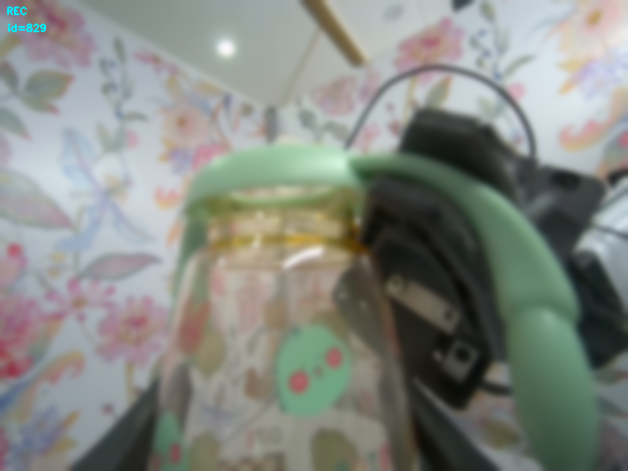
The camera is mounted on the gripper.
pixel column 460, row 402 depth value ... 0.104 m
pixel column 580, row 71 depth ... 0.574 m
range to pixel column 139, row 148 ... 0.596 m
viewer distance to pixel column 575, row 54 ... 0.579 m
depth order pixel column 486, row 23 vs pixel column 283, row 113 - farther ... Pixel column 283, row 113
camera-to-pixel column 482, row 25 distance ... 0.663 m
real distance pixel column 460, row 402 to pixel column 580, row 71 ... 0.761 m
